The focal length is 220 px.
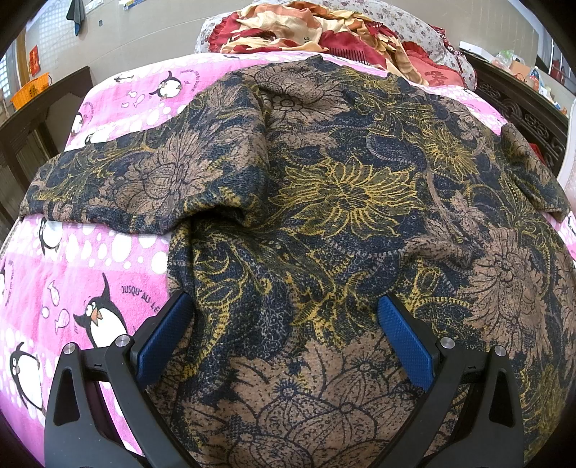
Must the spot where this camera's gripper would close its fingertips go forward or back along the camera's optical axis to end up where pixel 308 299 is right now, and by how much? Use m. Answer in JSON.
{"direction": "back", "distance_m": 0.030}

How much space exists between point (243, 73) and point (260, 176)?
0.555 ft

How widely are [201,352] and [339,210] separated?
11.3 centimetres

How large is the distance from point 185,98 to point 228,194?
0.638 ft

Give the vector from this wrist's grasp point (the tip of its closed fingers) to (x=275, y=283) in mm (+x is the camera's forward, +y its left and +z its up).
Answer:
(-30, 4, 13)

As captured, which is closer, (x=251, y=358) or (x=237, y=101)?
(x=251, y=358)

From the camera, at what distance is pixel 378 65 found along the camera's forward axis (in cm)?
52.2

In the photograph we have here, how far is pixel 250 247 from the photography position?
0.11 m

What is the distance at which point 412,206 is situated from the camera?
12.7 centimetres

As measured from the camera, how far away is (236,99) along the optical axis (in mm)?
146

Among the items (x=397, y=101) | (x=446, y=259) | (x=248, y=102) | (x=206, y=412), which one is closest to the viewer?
(x=206, y=412)

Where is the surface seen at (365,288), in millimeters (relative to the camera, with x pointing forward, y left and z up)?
(106, -41, -27)

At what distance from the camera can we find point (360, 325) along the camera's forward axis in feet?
0.31

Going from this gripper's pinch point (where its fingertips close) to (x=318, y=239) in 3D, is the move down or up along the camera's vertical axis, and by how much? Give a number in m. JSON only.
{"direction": "up", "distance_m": 0.032}

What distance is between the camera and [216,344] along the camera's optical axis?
0.08m

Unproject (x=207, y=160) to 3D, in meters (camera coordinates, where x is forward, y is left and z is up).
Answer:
(0.118, 0.045, 0.044)

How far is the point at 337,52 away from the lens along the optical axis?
0.51m

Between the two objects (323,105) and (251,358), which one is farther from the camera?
(323,105)

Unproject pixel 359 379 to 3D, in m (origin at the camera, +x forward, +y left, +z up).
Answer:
(0.080, -0.033, -0.064)

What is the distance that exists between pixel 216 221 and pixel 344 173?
100 millimetres

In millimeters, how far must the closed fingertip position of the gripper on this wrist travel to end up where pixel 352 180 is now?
94

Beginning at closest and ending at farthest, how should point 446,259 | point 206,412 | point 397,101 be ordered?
point 206,412 → point 446,259 → point 397,101

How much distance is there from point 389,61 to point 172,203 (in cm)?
83.1

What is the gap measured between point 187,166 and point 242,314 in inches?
4.01

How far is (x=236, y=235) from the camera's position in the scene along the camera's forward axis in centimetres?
11.7

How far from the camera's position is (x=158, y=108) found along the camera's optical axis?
19.8cm

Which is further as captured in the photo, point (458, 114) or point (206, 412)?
point (458, 114)
